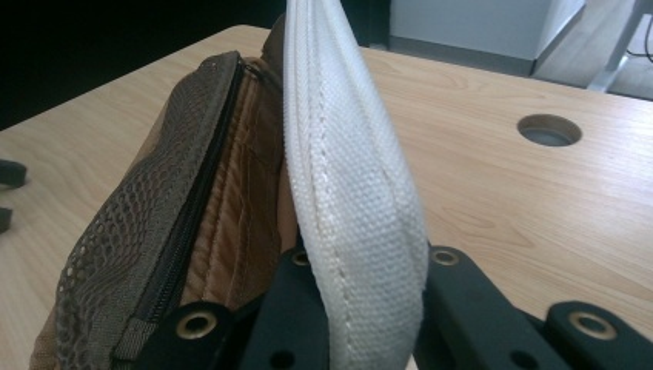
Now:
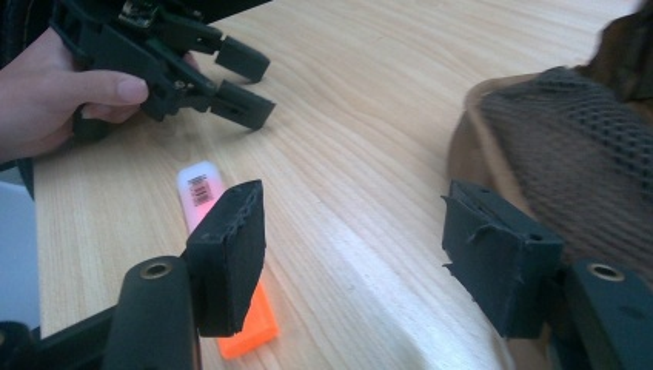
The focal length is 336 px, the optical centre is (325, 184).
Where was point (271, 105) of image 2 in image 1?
[9, 211]
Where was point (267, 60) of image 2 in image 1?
[24, 168]
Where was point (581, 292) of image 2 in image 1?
on the gripper
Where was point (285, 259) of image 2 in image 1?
out of view
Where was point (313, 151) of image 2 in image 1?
[43, 244]
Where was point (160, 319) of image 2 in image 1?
on the gripper
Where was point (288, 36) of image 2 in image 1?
[68, 136]
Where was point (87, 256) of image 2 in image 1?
out of view
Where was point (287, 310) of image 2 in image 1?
out of view
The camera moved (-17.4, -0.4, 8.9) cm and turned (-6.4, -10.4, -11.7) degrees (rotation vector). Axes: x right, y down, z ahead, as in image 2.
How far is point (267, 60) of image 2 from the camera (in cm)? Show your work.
In image 1: (24, 168)
Lens distortion: small
Corrected for the turn = (24, 168) rotated by (6.4, 10.4, 11.7) degrees = (126, 86)
Parallax in x = 126 − 267 = -141 px
Pixels from centre = 126 − 325 = -199 px
Depth = (focal length × move right − pixels from centre × move ahead) / parallax = (336 × (-17.4) − (-199) × 8.9) / (-141) = (-5846.4 − (-1771.1)) / (-141) = -4075.3 / (-141) = 28.9 cm
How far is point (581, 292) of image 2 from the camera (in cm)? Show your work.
In image 1: it moves with the camera, so can't triangulate
Depth by eye ≈ 5.9 cm
